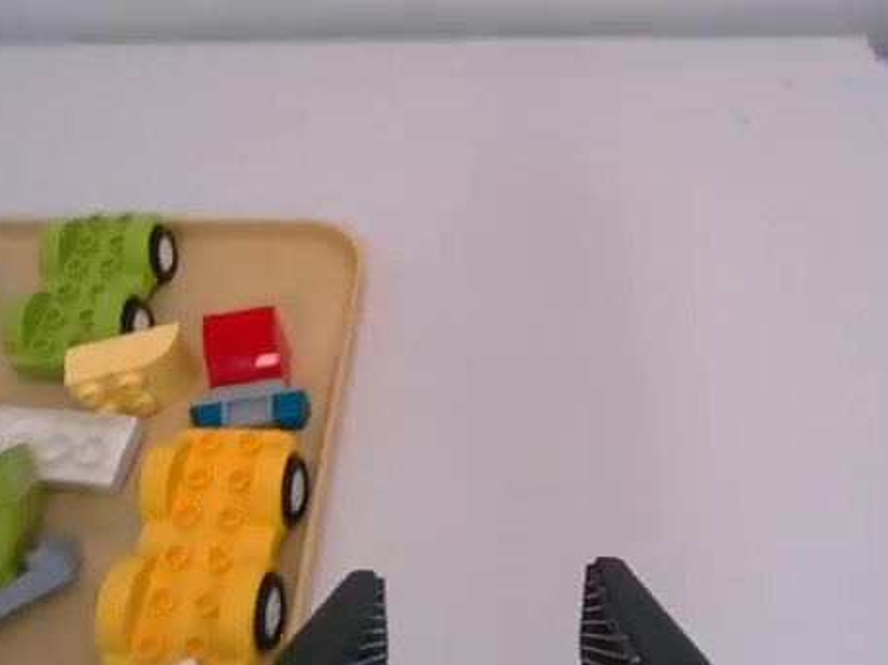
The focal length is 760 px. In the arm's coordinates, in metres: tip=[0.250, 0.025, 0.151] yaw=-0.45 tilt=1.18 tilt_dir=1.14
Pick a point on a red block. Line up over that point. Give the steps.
Red block: pixel (242, 343)
Spot straight below the gripper: below the image
Gap right in the image ≈ -0.115 m
Gap up in the image ≈ 0.180 m
Image right, in the arm's axes = (cos(yaw), sin(yaw)) = (cos(-0.45), sin(-0.45)) = (0.900, -0.435)
Image up, in the arm's axes = (-sin(yaw), cos(yaw)) = (0.435, 0.900)
Move = gap right × image right + gap up × image up = -0.115 × (0.900, -0.435) + 0.180 × (0.435, 0.900) = (-0.025, 0.212) m
New position = tip + move = (0.250, 0.025) + (-0.025, 0.212) = (0.225, 0.237) m
Distance to move = √((-0.025)² + 0.212²) = 0.213 m
Lined up already (within 0.02 m)? 0.213 ≥ 0.02, so no
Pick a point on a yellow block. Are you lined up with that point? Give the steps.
Yellow block: pixel (118, 374)
Spot straight below the gripper: below the image
Gap right in the image ≈ -0.161 m
Gap up in the image ≈ 0.159 m
Image right, in the arm's axes = (cos(yaw), sin(yaw)) = (cos(-0.45), sin(-0.45)) = (0.900, -0.435)
Image up, in the arm's axes = (-sin(yaw), cos(yaw)) = (0.435, 0.900)
Move = gap right × image right + gap up × image up = -0.161 × (0.900, -0.435) + 0.159 × (0.435, 0.900) = (-0.076, 0.213) m
New position = tip + move = (0.250, 0.025) + (-0.076, 0.213) = (0.174, 0.238) m
Distance to move = √((-0.076)² + 0.213²) = 0.226 m
Lined up (within 0.02 m)? 0.226 ≥ 0.02, so no
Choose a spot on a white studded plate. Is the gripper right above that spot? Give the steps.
White studded plate: pixel (74, 445)
Spot straight below the gripper: below the image
Gap right in the image ≈ -0.181 m
Gap up in the image ≈ 0.136 m
Image right, in the arm's axes = (cos(yaw), sin(yaw)) = (cos(-0.45), sin(-0.45)) = (0.900, -0.435)
Image up, in the arm's axes = (-sin(yaw), cos(yaw)) = (0.435, 0.900)
Move = gap right × image right + gap up × image up = -0.181 × (0.900, -0.435) + 0.136 × (0.435, 0.900) = (-0.104, 0.201) m
New position = tip + move = (0.250, 0.025) + (-0.104, 0.201) = (0.146, 0.226) m
Distance to move = √((-0.104)² + 0.201²) = 0.226 m
Lined up (within 0.02 m)? 0.226 ≥ 0.02, so no
